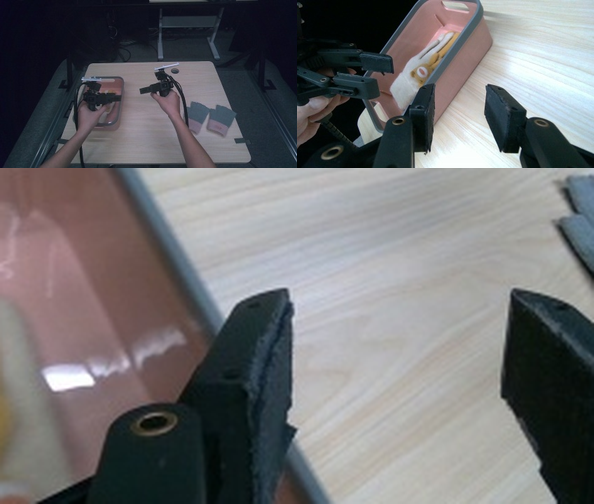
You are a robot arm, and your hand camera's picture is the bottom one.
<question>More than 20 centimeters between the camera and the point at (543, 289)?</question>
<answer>yes</answer>
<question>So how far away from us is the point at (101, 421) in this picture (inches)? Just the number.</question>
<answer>8.9</answer>
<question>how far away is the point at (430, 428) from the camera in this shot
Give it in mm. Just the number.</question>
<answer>274</answer>
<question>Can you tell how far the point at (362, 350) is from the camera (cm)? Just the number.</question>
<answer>28.2</answer>
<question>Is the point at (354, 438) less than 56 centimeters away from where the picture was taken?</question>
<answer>yes</answer>
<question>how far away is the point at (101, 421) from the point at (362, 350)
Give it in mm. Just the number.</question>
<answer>128</answer>
